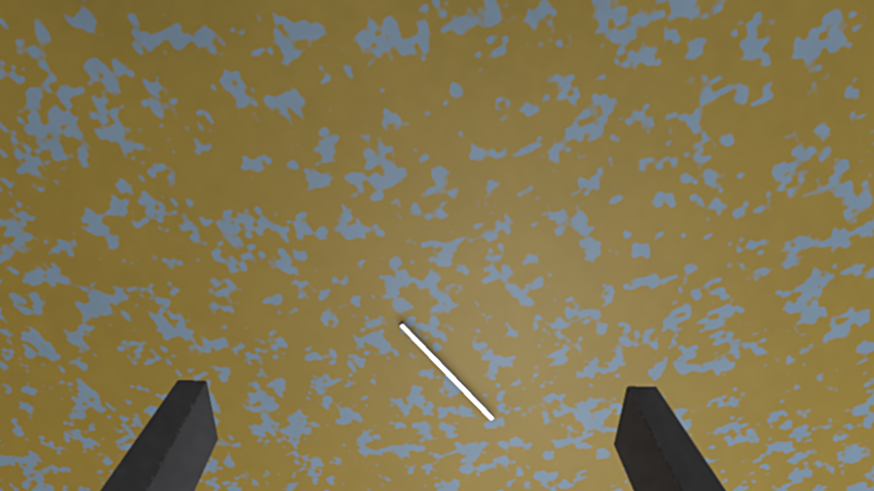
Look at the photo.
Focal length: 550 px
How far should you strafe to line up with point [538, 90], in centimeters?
My estimate is 5 cm right.
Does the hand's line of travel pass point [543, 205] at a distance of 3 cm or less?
Nope.
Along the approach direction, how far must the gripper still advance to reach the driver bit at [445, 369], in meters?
Approximately 0.12 m.
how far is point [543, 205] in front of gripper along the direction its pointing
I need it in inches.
Around 5 in forward.
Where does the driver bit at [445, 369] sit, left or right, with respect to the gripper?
Easy: right.
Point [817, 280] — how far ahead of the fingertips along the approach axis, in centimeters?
That'd be 12 cm.
